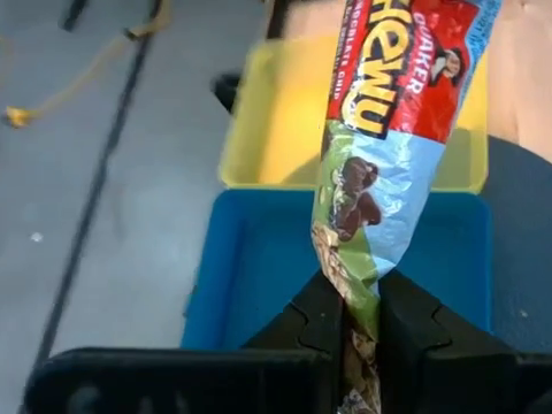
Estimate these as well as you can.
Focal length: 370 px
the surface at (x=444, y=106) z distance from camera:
0.068 metres
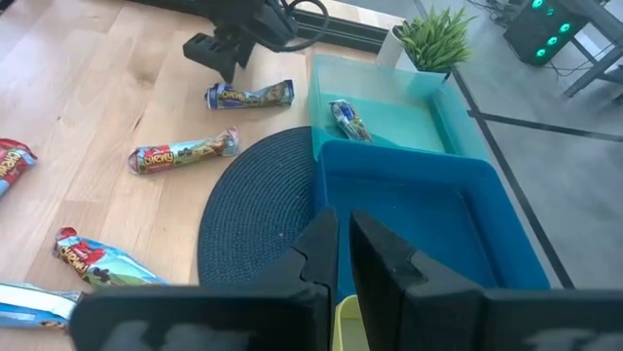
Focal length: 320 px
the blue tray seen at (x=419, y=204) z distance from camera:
0.468 metres
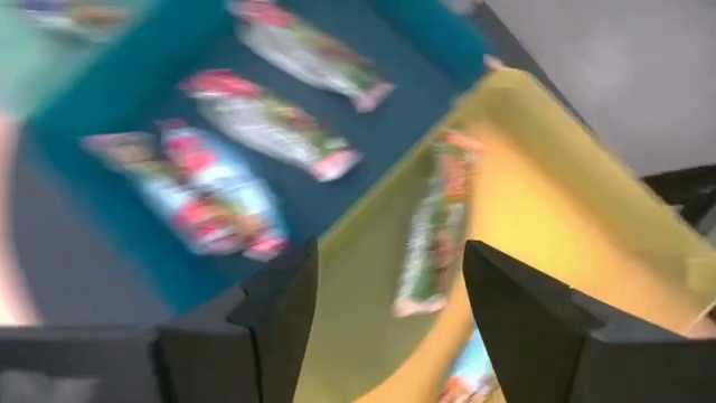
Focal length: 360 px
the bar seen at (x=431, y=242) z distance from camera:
0.266 metres
